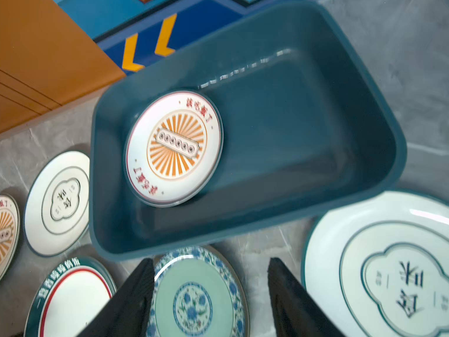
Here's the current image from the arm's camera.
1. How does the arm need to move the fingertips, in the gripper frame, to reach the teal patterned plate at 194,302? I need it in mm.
18 millimetres to the left; 182 millimetres down; 85 millimetres forward.
